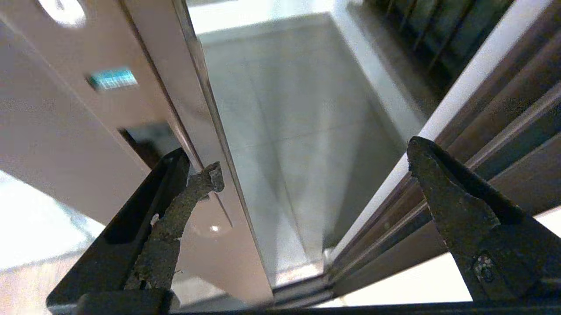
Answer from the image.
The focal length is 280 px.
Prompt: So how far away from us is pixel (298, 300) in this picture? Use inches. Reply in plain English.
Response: The depth of pixel (298, 300) is 42.7 inches.

